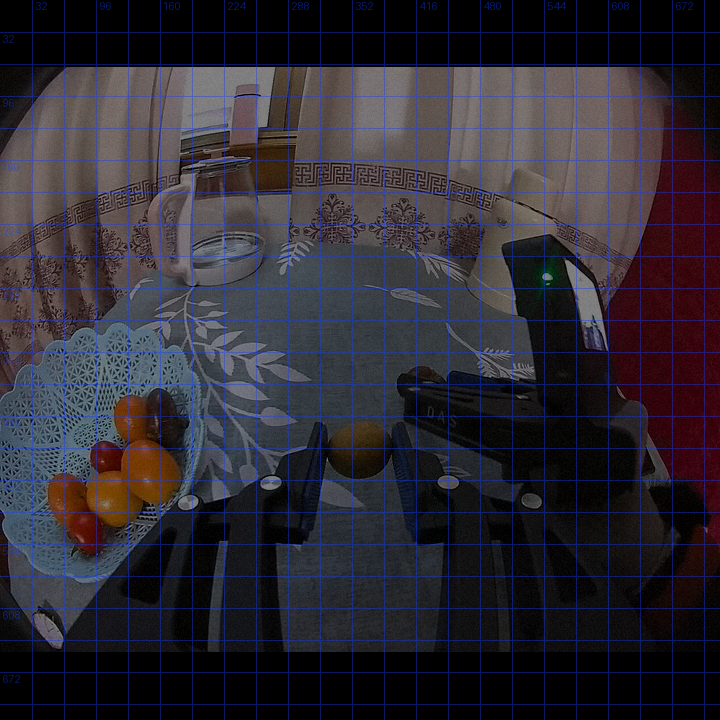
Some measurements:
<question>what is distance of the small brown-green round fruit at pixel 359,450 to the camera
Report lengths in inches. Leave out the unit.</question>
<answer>4.3</answer>
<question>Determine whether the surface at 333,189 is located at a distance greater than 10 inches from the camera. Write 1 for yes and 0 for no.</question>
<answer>1</answer>
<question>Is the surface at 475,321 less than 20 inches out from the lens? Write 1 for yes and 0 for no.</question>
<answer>1</answer>
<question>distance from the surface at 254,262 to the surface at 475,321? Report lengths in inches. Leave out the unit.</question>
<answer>13.8</answer>
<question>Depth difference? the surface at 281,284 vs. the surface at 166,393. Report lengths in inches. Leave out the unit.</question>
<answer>8.8</answer>
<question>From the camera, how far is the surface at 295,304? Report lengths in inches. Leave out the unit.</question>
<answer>13.4</answer>
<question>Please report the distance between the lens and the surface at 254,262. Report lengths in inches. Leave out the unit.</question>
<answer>15.9</answer>
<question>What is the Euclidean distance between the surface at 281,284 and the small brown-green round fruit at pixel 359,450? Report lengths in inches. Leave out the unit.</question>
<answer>12.9</answer>
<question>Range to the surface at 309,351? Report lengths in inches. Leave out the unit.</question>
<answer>11.0</answer>
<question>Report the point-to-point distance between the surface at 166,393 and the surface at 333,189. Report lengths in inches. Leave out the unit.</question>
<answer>20.4</answer>
